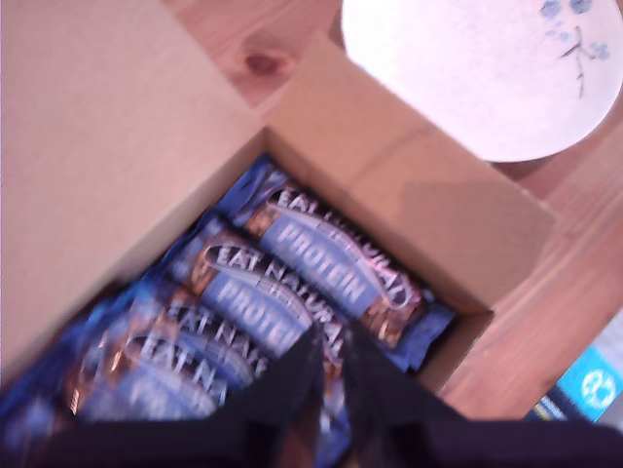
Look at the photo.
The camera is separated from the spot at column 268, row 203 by 23.8 cm.
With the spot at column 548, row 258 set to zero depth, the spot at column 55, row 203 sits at -11.5 cm.
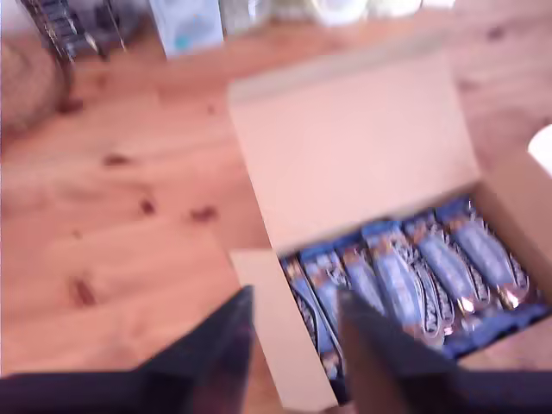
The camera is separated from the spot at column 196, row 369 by 8.0 cm.
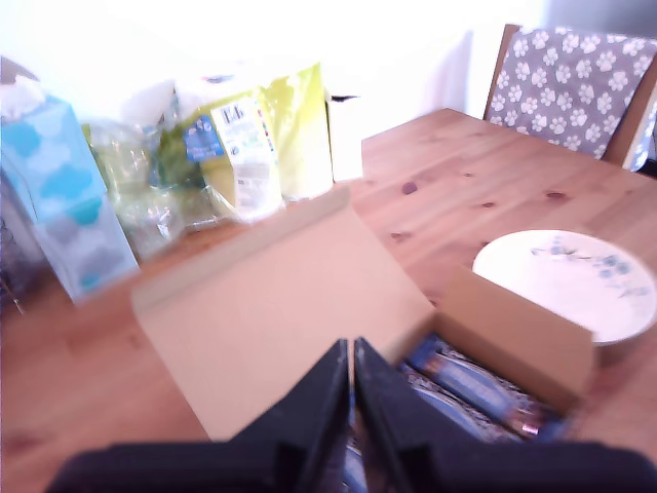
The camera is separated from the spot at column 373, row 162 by 86.3 cm.
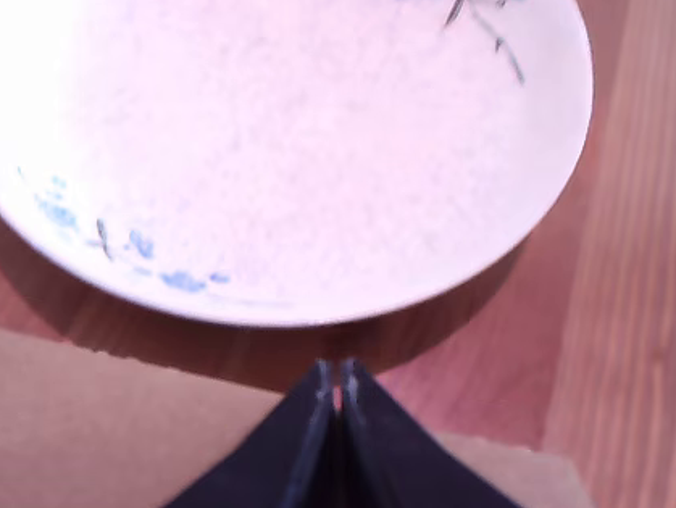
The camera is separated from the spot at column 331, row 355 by 21.6 cm.
